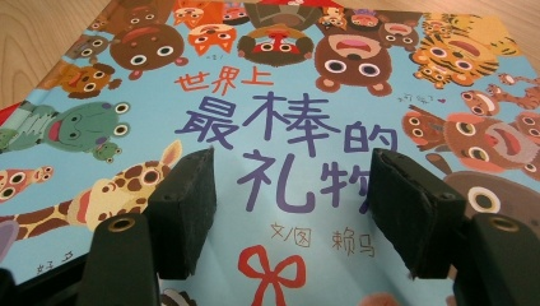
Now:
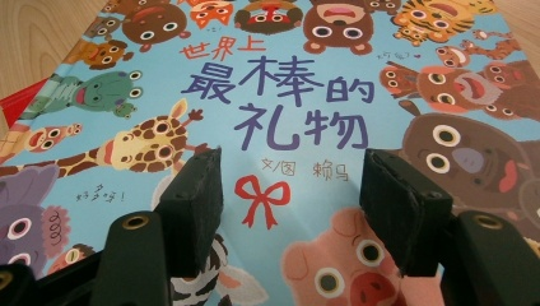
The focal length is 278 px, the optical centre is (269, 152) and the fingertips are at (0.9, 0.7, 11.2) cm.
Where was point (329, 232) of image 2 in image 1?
out of view
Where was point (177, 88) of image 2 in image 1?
[171, 127]
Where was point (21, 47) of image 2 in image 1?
out of view
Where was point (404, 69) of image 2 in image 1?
[428, 115]
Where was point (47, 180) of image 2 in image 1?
[2, 243]
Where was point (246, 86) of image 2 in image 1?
[251, 127]
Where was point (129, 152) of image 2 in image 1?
[109, 208]
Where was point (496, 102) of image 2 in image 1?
[534, 161]
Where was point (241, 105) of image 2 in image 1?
[245, 152]
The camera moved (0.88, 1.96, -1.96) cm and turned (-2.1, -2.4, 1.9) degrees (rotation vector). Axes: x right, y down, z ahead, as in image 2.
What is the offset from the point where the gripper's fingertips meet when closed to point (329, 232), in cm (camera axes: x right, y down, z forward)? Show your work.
Match in image 1: out of view, so can't triangulate
Estimated depth ≈ 10.4 cm
Right of the camera = (x - centre x) * depth / focal length = (329 - 269) * 10.4 / 278 = 2.2 cm
Down from the camera = (y - centre y) * depth / focal length = (232 - 152) * 10.4 / 278 = 3.0 cm
From the fingertips = (right, down, depth) - fingertips = (2.2, 3.0, 10.4) - (0.9, 0.7, 11.2) = (1.3, 2.3, -0.8) cm
Between the fingers? no
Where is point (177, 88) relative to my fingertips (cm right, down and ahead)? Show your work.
Match in image 1: (171, 127)
Lens distortion: small
With the camera's turn undone = (171, 127) rotated by (2.1, 2.4, -1.9) degrees = (183, 120)
Shift in y = 120 - 88 = 32 px
Pixels from centre = 120 - 152 = -32 px
Depth = (focal length * move down - pixels from centre * move ahead) / shift = (278 * 1.96 - (-32) * (-1.96)) / 32 = (544.88 - 62.72) / 32 = 482.16 / 32 = 15.1 cm
Right of the camera = (x - centre x) * depth / focal length = (177 - 269) * 15.1 / 278 = -5.0 cm
Down from the camera = (y - centre y) * depth / focal length = (88 - 152) * 15.1 / 278 = -3.5 cm
From the fingertips = (right, down, depth) - fingertips = (-5.0, -3.5, 15.1) - (0.9, 0.7, 11.2) = (-5.9, -4.2, 3.9) cm
Between the fingers? no
